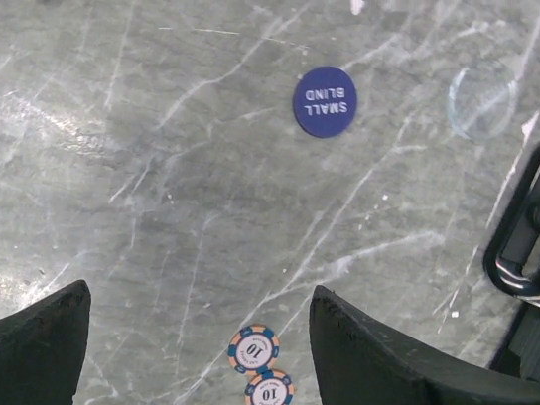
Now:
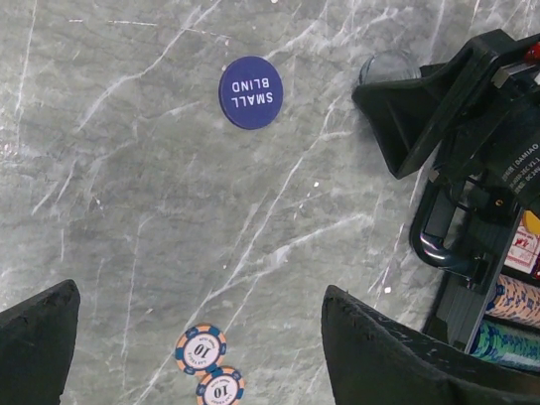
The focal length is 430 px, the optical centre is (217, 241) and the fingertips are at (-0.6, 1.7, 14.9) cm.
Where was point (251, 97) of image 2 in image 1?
[324, 106]
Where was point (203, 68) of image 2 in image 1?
[280, 76]
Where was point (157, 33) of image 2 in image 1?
[238, 41]
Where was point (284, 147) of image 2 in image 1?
[354, 157]
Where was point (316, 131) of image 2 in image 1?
[389, 143]
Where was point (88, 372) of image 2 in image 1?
[145, 357]
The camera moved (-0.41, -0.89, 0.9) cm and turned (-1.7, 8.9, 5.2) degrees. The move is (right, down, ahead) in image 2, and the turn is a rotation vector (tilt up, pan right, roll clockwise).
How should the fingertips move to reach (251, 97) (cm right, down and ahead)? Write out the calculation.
Same point in image 1: (324, 106)
Lens distortion: small
Without the rotation = (324, 106) rotated by (1.7, -8.9, -5.2) degrees = (243, 89)
Parallax in x = 243 − 251 = -8 px, too small to triangulate
Depth by eye ≈ 29.2 cm
Right of the camera = (x − centre x) × depth ÷ focal length = (251 − 217) × 29.2 ÷ 430 = 2.3 cm
Down from the camera = (y − centre y) × depth ÷ focal length = (97 − 241) × 29.2 ÷ 430 = -9.8 cm
Offset = (right, down, depth) − fingertips = (2.3, -9.8, 29.2) − (-0.6, 1.7, 14.9) = (2.9, -11.5, 14.3) cm
Between the fingers? no
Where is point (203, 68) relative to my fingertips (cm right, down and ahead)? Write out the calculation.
Same point in image 1: (280, 76)
Lens distortion: small
Without the rotation = (280, 76) rotated by (1.7, -8.9, -5.2) degrees = (197, 61)
Parallax in y = 61 − 68 = -7 px, too small to triangulate
Depth by eye ≈ 27.8 cm
Right of the camera = (x − centre x) × depth ÷ focal length = (203 − 217) × 27.8 ÷ 430 = -0.9 cm
Down from the camera = (y − centre y) × depth ÷ focal length = (68 − 241) × 27.8 ÷ 430 = -11.2 cm
Offset = (right, down, depth) − fingertips = (-0.9, -11.2, 27.8) − (-0.6, 1.7, 14.9) = (-0.3, -12.9, 12.9) cm
Between the fingers? no
